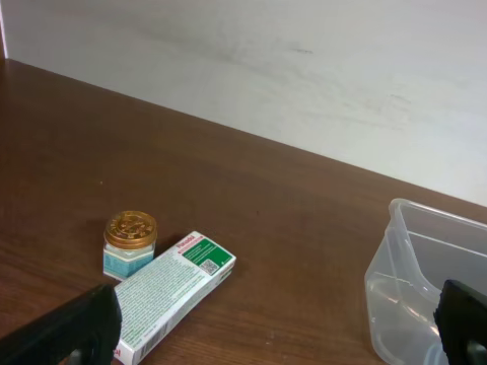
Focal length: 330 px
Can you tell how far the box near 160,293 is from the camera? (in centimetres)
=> 24.8 centimetres
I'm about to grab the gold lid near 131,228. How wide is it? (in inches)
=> 1.5 inches
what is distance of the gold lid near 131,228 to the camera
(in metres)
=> 0.266 metres
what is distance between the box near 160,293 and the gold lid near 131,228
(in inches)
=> 2.3 inches
